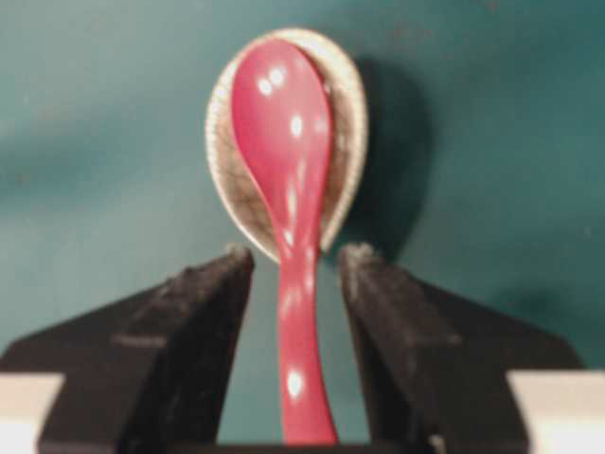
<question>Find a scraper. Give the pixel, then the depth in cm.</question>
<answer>No scraper in view, so I can't say.</answer>
